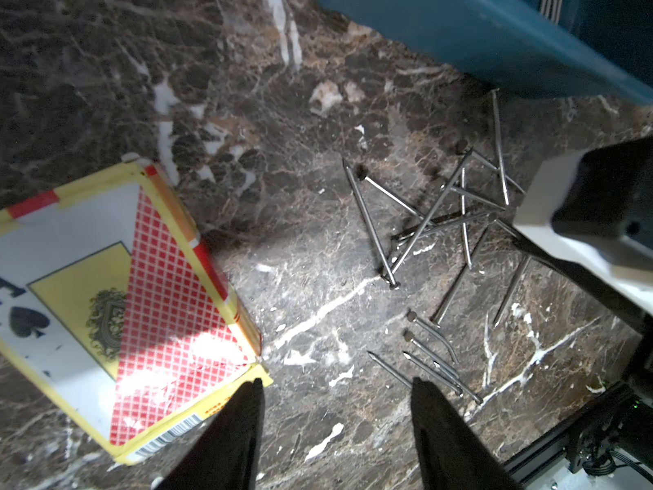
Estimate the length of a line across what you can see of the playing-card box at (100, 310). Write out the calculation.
True span ≈ 10.0 cm
Edge pixels: (32, 198), (176, 436)
Span in pixels = √((176 − 32)² + (436 − 198)²) = 278 px
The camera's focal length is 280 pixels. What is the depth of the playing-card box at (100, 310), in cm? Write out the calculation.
Depth = focal length × true span ÷ span in pixels = 280 × 10.0 ÷ 278 = 10.1 cm
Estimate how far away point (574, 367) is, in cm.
30.0
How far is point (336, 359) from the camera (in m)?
0.168
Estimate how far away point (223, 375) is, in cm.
12.0
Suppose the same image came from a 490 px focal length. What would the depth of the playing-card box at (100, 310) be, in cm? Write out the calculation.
Depth = focal length × true span ÷ span in pixels = 490 × 10.0 ÷ 278 = 17.6 cm
